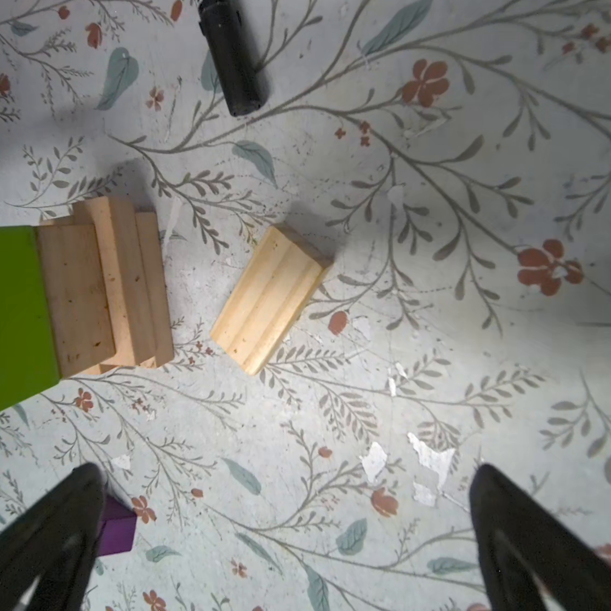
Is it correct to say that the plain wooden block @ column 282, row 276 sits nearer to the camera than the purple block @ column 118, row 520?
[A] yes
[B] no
[A]
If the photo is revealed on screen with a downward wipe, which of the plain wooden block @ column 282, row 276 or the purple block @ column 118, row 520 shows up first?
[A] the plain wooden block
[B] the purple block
[A]
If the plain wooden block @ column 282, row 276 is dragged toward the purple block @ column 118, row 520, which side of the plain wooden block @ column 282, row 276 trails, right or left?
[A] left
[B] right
[B]
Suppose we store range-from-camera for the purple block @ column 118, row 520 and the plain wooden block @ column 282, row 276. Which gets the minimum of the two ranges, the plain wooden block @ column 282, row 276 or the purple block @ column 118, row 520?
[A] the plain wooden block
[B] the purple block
[A]
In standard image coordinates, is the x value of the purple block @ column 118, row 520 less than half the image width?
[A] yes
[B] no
[A]
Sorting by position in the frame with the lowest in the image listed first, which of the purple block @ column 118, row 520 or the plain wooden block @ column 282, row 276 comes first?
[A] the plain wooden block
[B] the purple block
[B]
